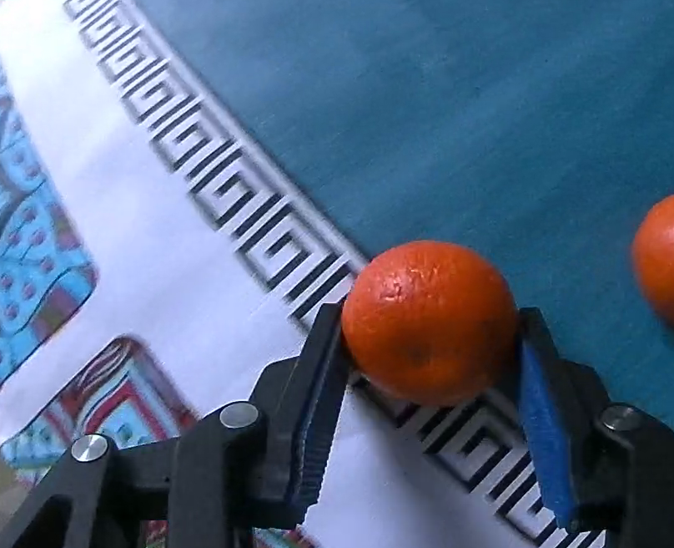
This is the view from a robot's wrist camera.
- Estimate the camera's range to the point at 72,136. Measure in mm. Number only.
= 163
- Now find how far the point at 72,136 is from the point at 430,76. Measure in mm. Number only.
= 128
- Tell me the distance between the camera and the point at 456,303. Measure in mm. Number only.
= 101
- Work out how far the point at 456,303 is from the point at 3,144. Measure in mm. Number only.
= 177
